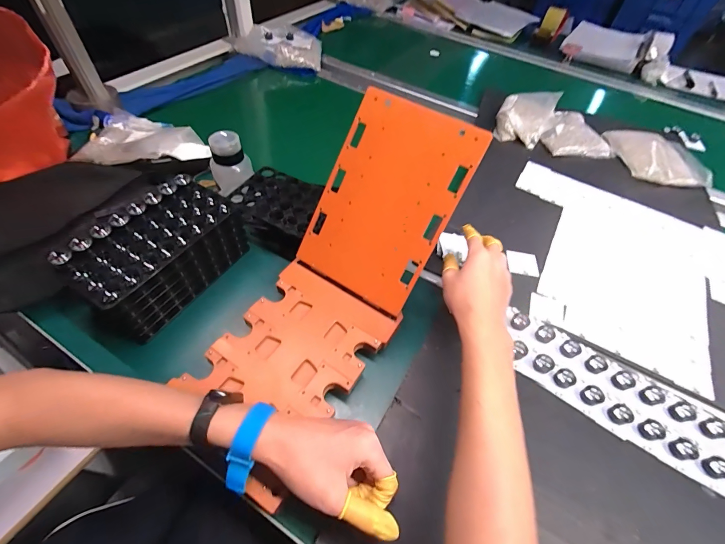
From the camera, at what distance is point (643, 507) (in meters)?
0.348

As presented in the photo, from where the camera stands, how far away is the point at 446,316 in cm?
46.6

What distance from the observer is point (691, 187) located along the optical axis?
0.668m

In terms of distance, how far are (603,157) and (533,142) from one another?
0.152m

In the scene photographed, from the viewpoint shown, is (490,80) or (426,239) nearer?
(426,239)

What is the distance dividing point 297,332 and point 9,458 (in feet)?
1.607

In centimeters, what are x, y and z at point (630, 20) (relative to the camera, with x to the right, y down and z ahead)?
(142.1, -133.3, 177.5)

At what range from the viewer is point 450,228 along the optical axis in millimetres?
561

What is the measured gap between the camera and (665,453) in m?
0.376

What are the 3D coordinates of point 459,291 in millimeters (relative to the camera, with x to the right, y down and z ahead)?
(108, 22, 371)

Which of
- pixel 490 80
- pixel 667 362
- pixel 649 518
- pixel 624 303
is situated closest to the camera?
pixel 649 518

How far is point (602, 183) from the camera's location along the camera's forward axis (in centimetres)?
66.1

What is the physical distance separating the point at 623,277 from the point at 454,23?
1.060 metres

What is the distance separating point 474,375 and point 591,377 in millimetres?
222

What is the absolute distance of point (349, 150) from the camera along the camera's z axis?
0.418 metres

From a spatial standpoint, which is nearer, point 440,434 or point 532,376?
point 440,434

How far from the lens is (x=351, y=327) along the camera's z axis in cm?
41.6

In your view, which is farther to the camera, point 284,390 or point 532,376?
point 532,376

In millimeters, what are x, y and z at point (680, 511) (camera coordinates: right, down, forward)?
(331, 248, 347)

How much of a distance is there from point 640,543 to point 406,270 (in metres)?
0.355

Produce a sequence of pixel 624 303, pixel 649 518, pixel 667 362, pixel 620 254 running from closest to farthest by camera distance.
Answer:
pixel 649 518 → pixel 667 362 → pixel 624 303 → pixel 620 254

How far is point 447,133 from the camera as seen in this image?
374 millimetres

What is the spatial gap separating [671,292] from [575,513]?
386 millimetres
